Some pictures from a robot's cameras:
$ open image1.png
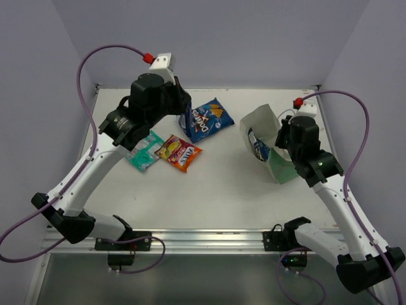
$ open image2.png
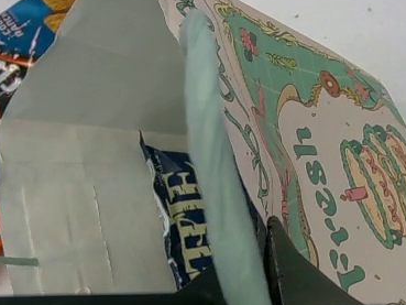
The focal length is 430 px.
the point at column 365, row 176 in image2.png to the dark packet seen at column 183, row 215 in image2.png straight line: 0.109 m.
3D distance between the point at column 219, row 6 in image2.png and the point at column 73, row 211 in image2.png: 0.134 m.
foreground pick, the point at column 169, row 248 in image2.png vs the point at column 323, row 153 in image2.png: The point at column 323, row 153 in image2.png.
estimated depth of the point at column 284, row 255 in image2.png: 0.102 m.
